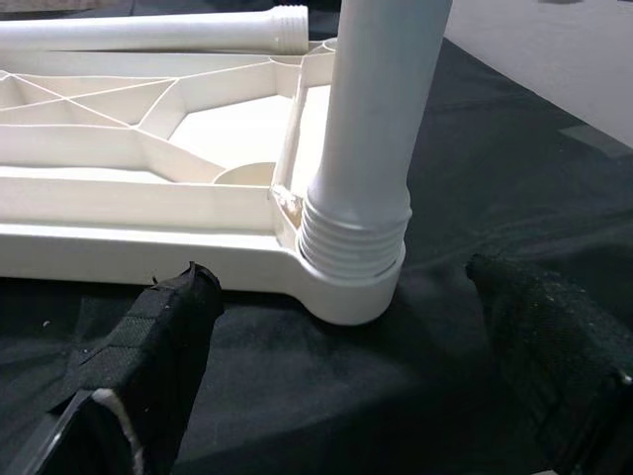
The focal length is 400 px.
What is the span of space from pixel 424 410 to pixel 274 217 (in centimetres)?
11.7

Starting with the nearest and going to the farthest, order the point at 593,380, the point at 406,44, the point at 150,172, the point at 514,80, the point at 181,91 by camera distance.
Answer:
1. the point at 593,380
2. the point at 406,44
3. the point at 150,172
4. the point at 181,91
5. the point at 514,80

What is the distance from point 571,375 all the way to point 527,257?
0.18 meters

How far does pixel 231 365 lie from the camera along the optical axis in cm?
18.5

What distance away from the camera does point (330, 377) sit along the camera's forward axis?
181mm

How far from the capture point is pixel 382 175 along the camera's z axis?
6.04 inches

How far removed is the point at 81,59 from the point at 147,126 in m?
0.17

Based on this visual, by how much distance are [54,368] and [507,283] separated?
0.19 meters

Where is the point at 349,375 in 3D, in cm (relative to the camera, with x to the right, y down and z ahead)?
(1.3, 6.3, 18.2)

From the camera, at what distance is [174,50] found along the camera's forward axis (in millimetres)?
407

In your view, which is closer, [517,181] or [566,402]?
[566,402]

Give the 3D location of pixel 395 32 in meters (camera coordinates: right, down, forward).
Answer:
(0.023, -0.062, 0.122)

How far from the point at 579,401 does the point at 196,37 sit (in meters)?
0.43

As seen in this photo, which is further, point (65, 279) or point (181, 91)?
point (181, 91)

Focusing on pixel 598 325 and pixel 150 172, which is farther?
pixel 150 172

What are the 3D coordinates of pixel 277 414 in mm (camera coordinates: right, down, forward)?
(-18, 75, 171)

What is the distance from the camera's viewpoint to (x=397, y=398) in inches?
7.04

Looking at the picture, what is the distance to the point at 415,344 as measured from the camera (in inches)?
7.62

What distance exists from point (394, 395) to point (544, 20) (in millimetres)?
434

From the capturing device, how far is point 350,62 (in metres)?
0.13

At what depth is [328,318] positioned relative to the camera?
198mm

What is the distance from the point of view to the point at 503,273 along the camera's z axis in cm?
8.9

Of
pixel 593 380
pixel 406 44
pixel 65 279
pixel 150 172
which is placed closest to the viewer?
pixel 593 380
